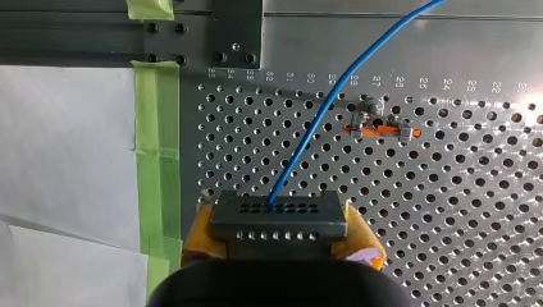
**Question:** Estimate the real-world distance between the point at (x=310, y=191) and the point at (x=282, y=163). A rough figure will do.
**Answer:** Somewhere around 4 cm.

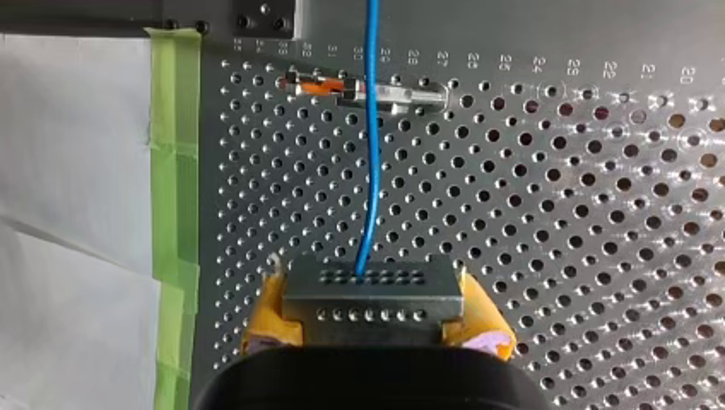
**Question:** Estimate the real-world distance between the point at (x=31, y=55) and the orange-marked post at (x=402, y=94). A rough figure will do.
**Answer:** Somewhere around 40 cm.

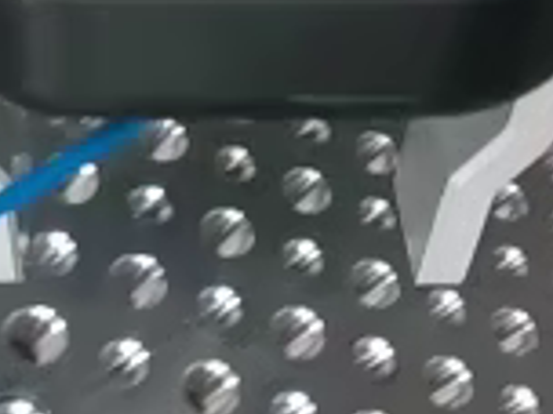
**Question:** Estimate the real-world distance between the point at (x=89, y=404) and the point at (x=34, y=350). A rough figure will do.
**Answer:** Somewhere around 1 cm.

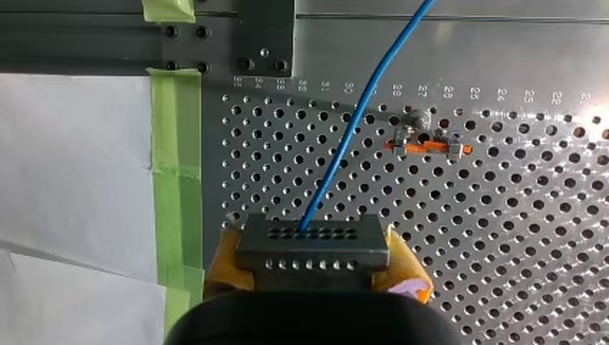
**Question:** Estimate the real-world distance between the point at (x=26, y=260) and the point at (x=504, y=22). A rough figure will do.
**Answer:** Somewhere around 52 cm.

